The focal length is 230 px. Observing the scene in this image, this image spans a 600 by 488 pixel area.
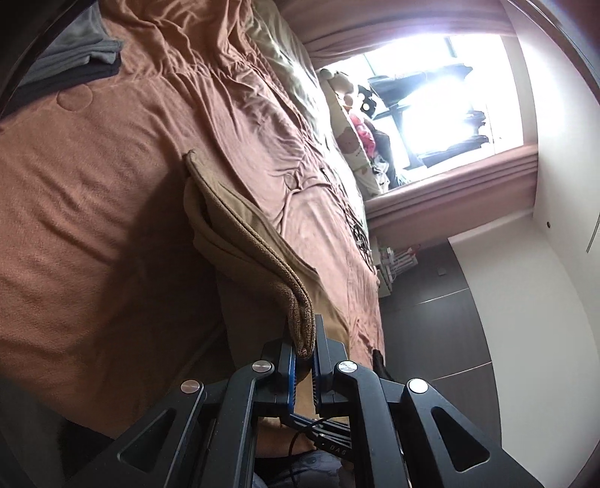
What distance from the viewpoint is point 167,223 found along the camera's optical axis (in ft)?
0.749

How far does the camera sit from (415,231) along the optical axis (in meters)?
1.857

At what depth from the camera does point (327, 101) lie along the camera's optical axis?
1364 mm

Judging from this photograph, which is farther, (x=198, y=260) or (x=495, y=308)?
(x=495, y=308)

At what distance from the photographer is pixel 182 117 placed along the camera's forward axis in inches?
11.41

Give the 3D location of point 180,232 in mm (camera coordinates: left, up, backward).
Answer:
(141, 31, -240)

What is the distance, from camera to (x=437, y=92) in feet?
4.819

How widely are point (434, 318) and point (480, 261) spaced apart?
2.390 ft

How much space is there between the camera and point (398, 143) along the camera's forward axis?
6.953ft

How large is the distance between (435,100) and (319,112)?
1.564 m

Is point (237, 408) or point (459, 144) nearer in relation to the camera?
point (237, 408)

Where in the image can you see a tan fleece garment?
(240,240)

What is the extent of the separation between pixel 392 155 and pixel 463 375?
6.314 feet

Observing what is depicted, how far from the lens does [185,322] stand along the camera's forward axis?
210 mm

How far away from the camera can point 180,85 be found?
0.288 meters

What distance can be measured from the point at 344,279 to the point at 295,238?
0.966 feet

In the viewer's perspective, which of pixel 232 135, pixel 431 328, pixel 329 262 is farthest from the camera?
pixel 431 328

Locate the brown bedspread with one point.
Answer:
(93,187)

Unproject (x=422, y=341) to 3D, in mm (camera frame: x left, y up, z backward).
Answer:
(-967, -644, -1573)
